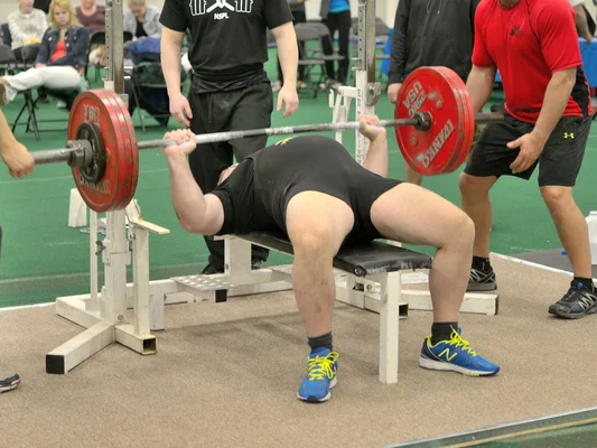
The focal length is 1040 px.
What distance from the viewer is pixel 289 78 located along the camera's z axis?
4.20 m

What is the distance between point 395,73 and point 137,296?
1835 mm

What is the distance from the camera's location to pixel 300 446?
2.81 meters

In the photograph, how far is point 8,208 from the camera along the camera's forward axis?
6036mm

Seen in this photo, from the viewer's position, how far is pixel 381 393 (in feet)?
10.7

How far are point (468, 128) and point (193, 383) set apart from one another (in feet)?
4.39

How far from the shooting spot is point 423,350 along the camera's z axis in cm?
350

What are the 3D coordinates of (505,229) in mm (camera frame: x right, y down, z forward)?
(1117, 27, 5599)

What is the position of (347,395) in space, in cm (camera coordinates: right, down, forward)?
(15, 53, 323)

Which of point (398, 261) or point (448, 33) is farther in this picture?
point (448, 33)

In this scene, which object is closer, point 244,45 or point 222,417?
point 222,417

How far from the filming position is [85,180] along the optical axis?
10.8ft

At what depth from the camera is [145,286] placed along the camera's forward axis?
12.1ft

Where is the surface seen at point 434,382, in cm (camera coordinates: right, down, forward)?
(44, 51, 335)

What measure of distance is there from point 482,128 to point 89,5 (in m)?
8.69

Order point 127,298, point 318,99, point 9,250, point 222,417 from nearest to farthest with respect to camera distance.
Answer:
1. point 222,417
2. point 127,298
3. point 9,250
4. point 318,99

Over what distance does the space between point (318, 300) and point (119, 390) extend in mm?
697

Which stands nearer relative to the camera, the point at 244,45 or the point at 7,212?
the point at 244,45

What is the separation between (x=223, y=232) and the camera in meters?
3.60

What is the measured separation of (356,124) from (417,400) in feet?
3.49

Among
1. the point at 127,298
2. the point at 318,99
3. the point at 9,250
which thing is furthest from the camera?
the point at 318,99

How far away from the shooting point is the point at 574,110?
4.07 meters

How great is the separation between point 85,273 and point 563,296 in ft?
6.93
